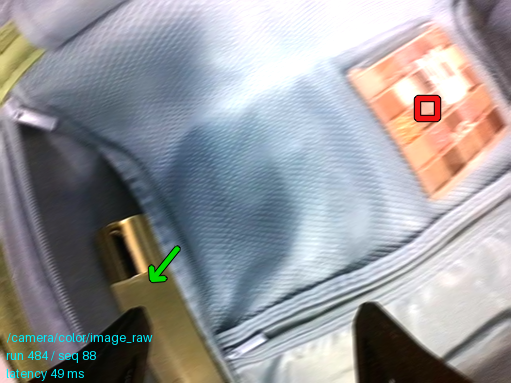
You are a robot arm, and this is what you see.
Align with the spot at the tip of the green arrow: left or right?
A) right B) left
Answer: B) left
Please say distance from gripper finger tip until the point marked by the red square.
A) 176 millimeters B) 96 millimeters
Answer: A) 176 millimeters
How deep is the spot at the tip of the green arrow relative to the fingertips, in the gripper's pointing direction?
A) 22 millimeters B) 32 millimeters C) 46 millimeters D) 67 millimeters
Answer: D) 67 millimeters
